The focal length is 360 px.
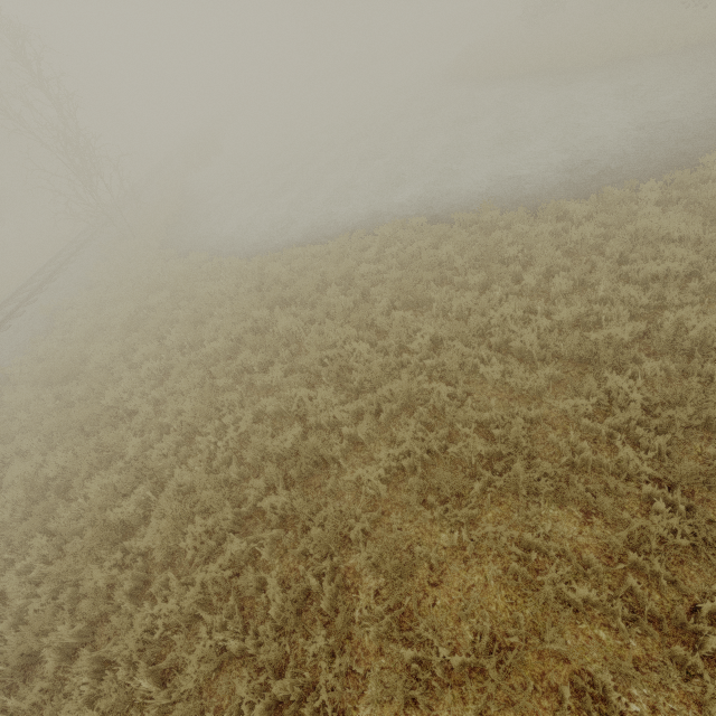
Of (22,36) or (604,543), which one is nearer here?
(604,543)

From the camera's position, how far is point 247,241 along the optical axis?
15305 mm

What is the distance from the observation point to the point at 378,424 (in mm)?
6445

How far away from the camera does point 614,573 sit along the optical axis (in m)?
4.04

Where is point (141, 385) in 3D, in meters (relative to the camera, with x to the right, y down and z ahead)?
(-5.70, 0.72, 9.42)

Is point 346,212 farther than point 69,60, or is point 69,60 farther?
point 69,60

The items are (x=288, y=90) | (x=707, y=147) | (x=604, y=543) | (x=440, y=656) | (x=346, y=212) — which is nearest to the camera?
(x=440, y=656)

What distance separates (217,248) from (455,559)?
15.2m

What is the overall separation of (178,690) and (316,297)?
784cm

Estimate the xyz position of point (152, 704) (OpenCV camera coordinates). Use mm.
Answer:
(-2419, 4080, 4219)

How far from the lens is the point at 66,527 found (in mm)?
6406

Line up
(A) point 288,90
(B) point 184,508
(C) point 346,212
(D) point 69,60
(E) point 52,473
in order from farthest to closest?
1. (A) point 288,90
2. (D) point 69,60
3. (C) point 346,212
4. (E) point 52,473
5. (B) point 184,508

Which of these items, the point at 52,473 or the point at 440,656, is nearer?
the point at 440,656

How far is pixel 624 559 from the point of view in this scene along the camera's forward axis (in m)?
4.09

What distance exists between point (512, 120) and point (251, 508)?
758 inches

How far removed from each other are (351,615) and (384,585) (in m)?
0.53

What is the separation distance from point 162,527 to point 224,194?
72.9ft

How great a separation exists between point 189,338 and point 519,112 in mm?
17966

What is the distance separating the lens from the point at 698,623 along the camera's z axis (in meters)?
3.49

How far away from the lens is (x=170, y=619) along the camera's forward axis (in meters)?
4.85

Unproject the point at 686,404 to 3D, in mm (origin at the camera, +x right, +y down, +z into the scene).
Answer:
(4554, 644, 4965)

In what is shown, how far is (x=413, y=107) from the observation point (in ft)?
79.6

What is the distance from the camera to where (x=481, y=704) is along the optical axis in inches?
136
